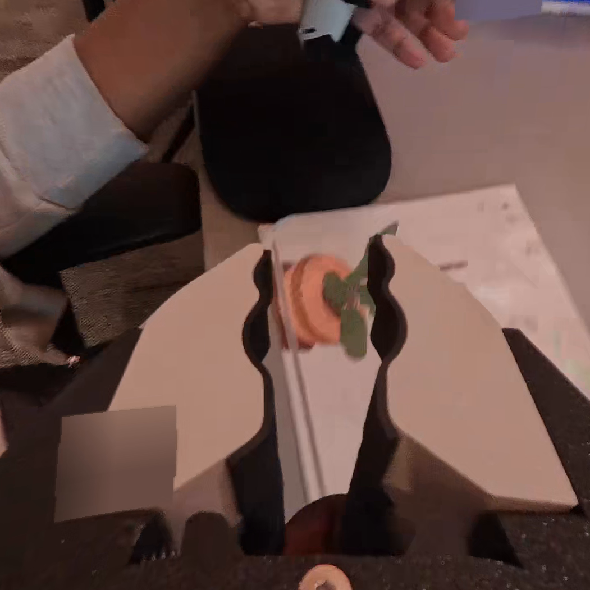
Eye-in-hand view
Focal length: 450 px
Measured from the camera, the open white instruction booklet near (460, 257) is 277 mm away.
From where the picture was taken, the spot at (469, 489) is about 63 mm away.
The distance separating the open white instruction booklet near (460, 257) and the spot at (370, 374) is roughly 97 mm.
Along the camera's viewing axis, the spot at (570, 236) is 281 mm out.
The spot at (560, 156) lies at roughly 310 mm from the camera.
